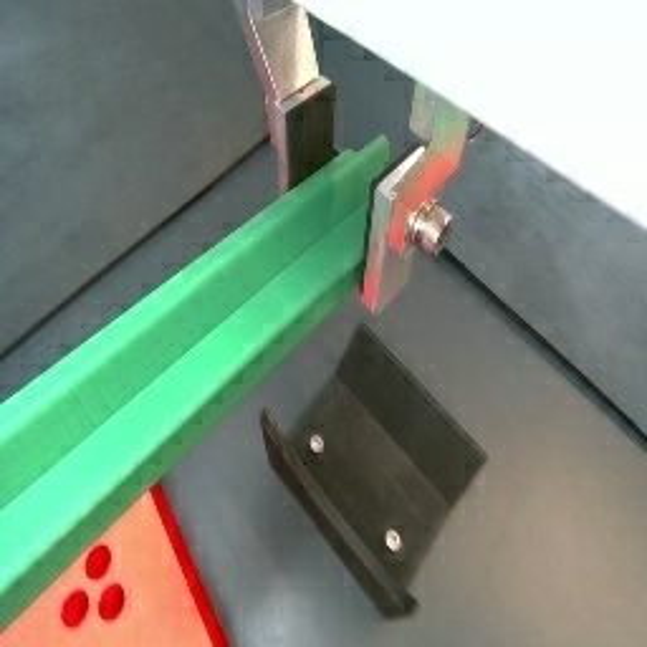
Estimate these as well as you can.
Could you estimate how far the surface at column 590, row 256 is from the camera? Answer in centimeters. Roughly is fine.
33cm
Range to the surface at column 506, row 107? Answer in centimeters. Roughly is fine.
7cm
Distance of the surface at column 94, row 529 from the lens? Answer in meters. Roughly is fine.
0.10m
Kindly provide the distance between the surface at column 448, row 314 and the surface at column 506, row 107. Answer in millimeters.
314mm
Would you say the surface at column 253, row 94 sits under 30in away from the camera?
Yep
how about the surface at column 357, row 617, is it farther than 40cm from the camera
Nope
